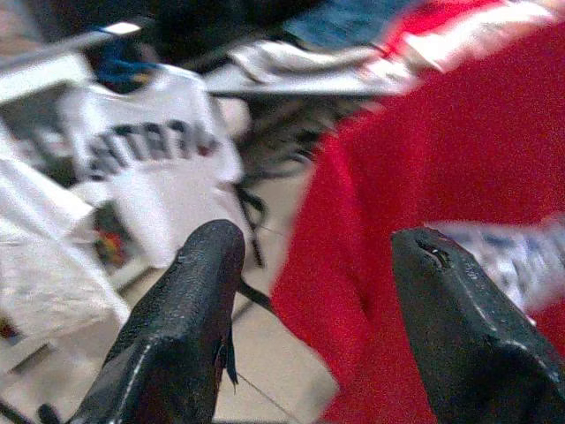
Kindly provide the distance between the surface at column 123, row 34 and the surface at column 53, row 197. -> 16.1 inches.
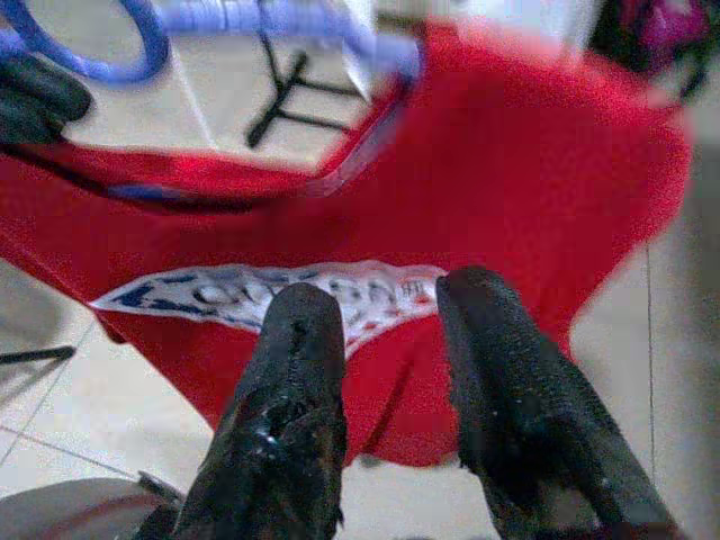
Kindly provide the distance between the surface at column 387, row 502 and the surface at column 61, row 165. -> 28.7 inches.
